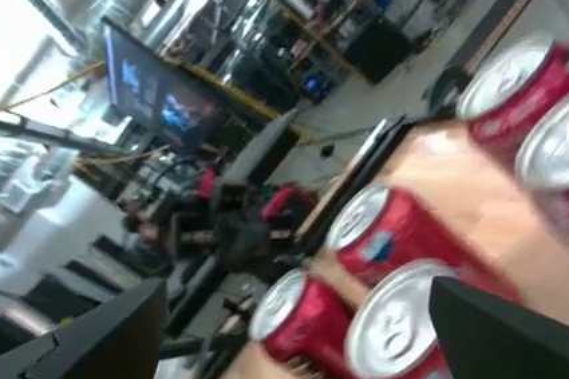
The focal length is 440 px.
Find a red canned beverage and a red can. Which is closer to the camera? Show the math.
Red canned beverage: pixel (395, 356), depth ≈ 16.1 cm
Red can: pixel (300, 320), depth ≈ 26.5 cm
Comparison: 16.1 < 26.5
Closer to the camera: red canned beverage
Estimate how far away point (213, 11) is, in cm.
497.6
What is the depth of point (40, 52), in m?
4.318
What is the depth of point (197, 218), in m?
0.587
